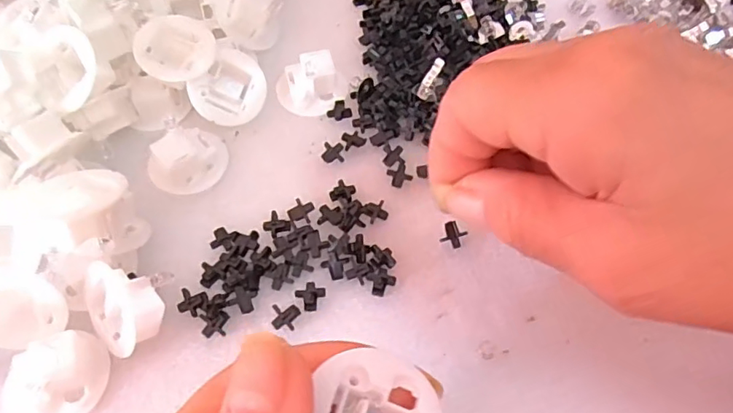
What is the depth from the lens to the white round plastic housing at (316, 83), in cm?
24.9
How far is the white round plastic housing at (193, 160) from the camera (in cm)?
22.9
